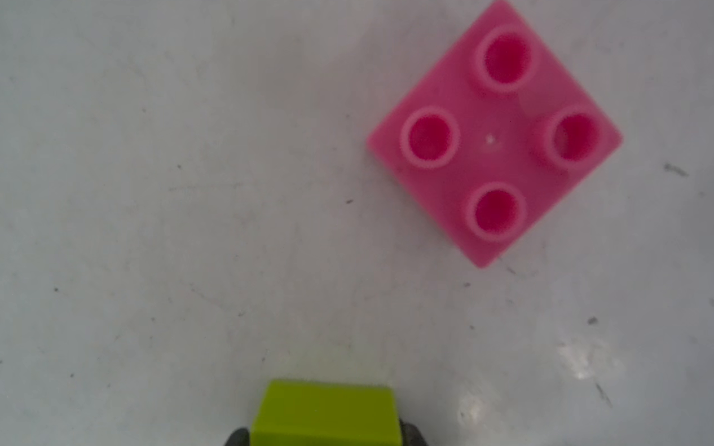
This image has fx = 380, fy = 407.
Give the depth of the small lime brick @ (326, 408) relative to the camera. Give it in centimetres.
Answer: 8.5 centimetres
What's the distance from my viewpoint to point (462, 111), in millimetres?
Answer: 69 millimetres
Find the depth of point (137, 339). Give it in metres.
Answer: 0.096 metres
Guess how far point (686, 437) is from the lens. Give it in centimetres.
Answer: 9.7 centimetres
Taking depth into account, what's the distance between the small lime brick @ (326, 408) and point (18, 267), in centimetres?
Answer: 8.8 centimetres
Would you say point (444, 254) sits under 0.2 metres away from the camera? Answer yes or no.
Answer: yes
